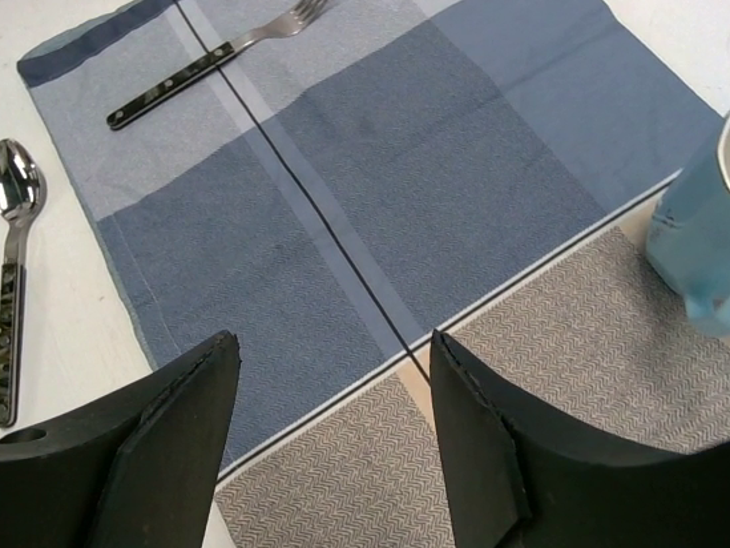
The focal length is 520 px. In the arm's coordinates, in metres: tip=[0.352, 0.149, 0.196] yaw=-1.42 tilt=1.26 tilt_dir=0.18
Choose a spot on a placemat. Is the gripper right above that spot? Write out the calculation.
Placemat: pixel (330, 196)
Spot straight below the gripper: (372, 420)
Error right in the picture ≈ -0.029 m
Error up in the picture ≈ 0.153 m
Picture right, in the arm's axes = (cos(yaw), sin(yaw)) = (cos(-1.42), sin(-1.42)) = (0.150, -0.989)
Picture up, in the arm's axes = (-sin(yaw), cos(yaw)) = (0.989, 0.150)
Move = error right * picture right + error up * picture up = -0.029 * (0.150, -0.989) + 0.153 * (0.989, 0.150) = (0.147, 0.052) m
New position = tip + move = (0.352, 0.149) + (0.147, 0.052) = (0.499, 0.201) m
Distance to move = sqrt(0.147^2 + 0.052^2) = 0.156 m
Lined up (within 0.02 m)? 0.156 >= 0.02, so no
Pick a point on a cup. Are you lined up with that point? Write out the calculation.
Cup: pixel (714, 233)
Spot straight below the gripper: (372, 420)
Error right in the picture ≈ 0.168 m
Error up in the picture ≈ 0.076 m
Picture right, in the arm's axes = (cos(yaw), sin(yaw)) = (cos(-1.42), sin(-1.42)) = (0.150, -0.989)
Picture up, in the arm's axes = (-sin(yaw), cos(yaw)) = (0.989, 0.150)
Move = error right * picture right + error up * picture up = 0.168 * (0.150, -0.989) + 0.076 * (0.989, 0.150) = (0.100, -0.155) m
New position = tip + move = (0.352, 0.149) + (0.100, -0.155) = (0.452, -0.006) m
Distance to move = sqrt(0.100^2 + (-0.155)^2) = 0.184 m
Lined up (within 0.02 m)? 0.184 >= 0.02, so no
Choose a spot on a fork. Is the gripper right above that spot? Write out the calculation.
Fork: pixel (309, 7)
Spot straight below the gripper: (372, 420)
Error right in the picture ≈ -0.050 m
Error up in the picture ≈ 0.328 m
Picture right, in the arm's axes = (cos(yaw), sin(yaw)) = (cos(-1.42), sin(-1.42)) = (0.150, -0.989)
Picture up, in the arm's axes = (-sin(yaw), cos(yaw)) = (0.989, 0.150)
Move = error right * picture right + error up * picture up = -0.050 * (0.150, -0.989) + 0.328 * (0.989, 0.150) = (0.317, 0.099) m
New position = tip + move = (0.352, 0.149) + (0.317, 0.099) = (0.669, 0.248) m
Distance to move = sqrt(0.317^2 + 0.099^2) = 0.332 m
Lined up (within 0.02 m)? 0.332 >= 0.02, so no
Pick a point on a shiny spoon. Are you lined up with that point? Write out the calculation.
Shiny spoon: pixel (16, 182)
Spot straight below the gripper: (372, 420)
Error right in the picture ≈ -0.267 m
Error up in the picture ≈ 0.172 m
Picture right, in the arm's axes = (cos(yaw), sin(yaw)) = (cos(-1.42), sin(-1.42)) = (0.150, -0.989)
Picture up, in the arm's axes = (-sin(yaw), cos(yaw)) = (0.989, 0.150)
Move = error right * picture right + error up * picture up = -0.267 * (0.150, -0.989) + 0.172 * (0.989, 0.150) = (0.130, 0.290) m
New position = tip + move = (0.352, 0.149) + (0.130, 0.290) = (0.482, 0.439) m
Distance to move = sqrt(0.130^2 + 0.290^2) = 0.318 m
Lined up (within 0.02 m)? 0.318 >= 0.02, so no
